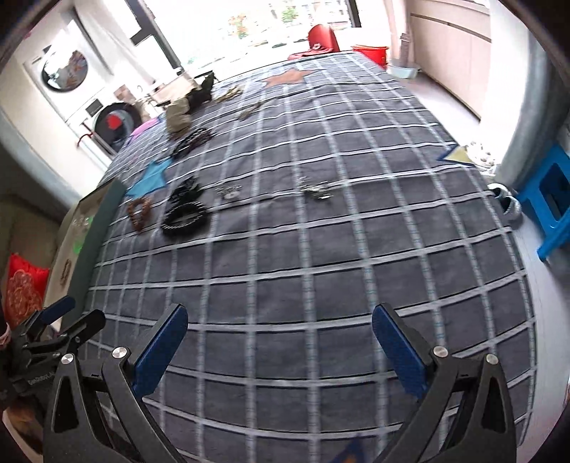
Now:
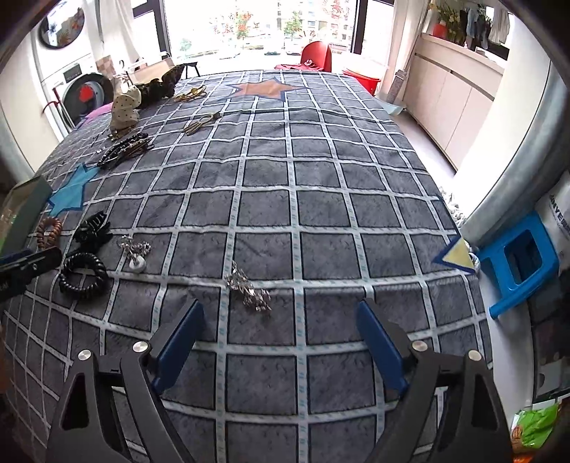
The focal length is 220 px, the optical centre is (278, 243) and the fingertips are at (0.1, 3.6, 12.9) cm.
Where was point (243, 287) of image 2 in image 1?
[310, 189]
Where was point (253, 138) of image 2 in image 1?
[294, 112]
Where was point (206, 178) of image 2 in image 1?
[268, 140]
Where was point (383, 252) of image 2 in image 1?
[398, 158]
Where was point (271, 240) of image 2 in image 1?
[322, 163]
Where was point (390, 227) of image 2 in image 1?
[401, 144]
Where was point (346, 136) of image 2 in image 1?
[359, 97]
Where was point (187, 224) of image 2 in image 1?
[263, 167]
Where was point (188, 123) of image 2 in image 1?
[238, 113]
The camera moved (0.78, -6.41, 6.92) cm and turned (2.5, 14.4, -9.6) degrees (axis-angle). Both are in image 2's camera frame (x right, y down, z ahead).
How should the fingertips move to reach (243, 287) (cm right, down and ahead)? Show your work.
Same point in image 1: (310, 189)
Lens distortion: small
Without the rotation = (310, 189) rotated by (-2.5, -14.4, 9.6) degrees = (262, 201)
Shift in y = 201 - 287 = -86 px
Pixels from centre = 201 - 243 = -42 px
Depth = (focal length * move down - pixels from centre * move ahead) / shift = (220 * (-6.41) - (-42) * 6.92) / (-86) = (-1410.2 - (-290.64)) / (-86) = -1119.56 / (-86) = 13.0 cm
Right of the camera = (x - centre x) * depth / focal length = (243 - 278) * 13.0 / 220 = -2.1 cm
Down from the camera = (y - centre y) * depth / focal length = (287 - 243) * 13.0 / 220 = 2.6 cm
Offset = (right, down, depth) - fingertips = (-2.1, 2.6, 13.0) - (0.1, 3.6, 12.9) = (-2.2, -1.0, 0.1) cm
Is that point where the fingertips would close? maybe
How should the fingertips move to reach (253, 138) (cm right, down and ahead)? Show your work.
Same point in image 1: (294, 112)
Lens distortion: too large to triangulate
Estimated depth ~ 21.0 cm
Right of the camera ~ -2.6 cm
Down from the camera ~ -11.0 cm
Offset = (right, down, depth) - fingertips = (-2.6, -11.0, 21.0) - (0.1, 3.6, 12.9) = (-2.7, -14.6, 8.1) cm
Is that point where the fingertips would close? no
